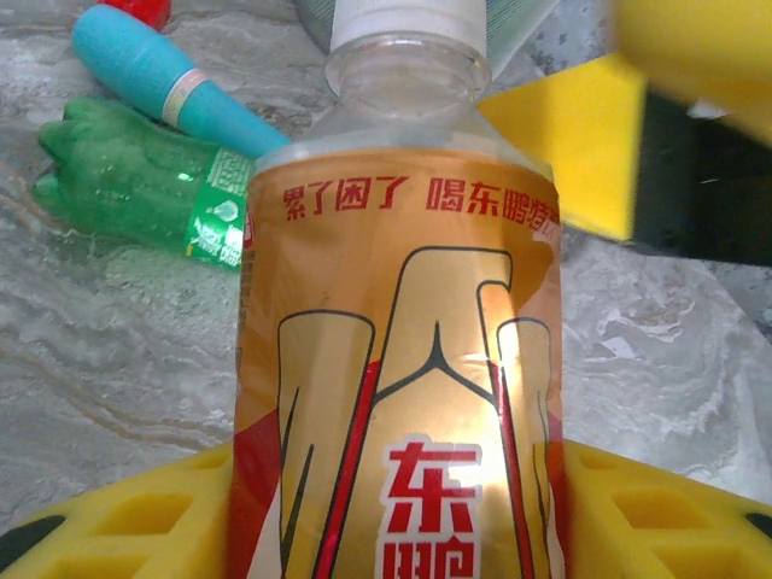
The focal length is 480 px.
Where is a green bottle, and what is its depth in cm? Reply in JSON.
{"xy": [133, 180], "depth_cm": 21.1}
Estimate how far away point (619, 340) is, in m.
0.392
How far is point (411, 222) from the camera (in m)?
0.062
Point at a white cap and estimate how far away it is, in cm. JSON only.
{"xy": [460, 21], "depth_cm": 8.2}
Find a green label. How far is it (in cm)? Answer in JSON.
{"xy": [215, 226], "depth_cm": 22.1}
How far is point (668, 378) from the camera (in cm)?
39.7
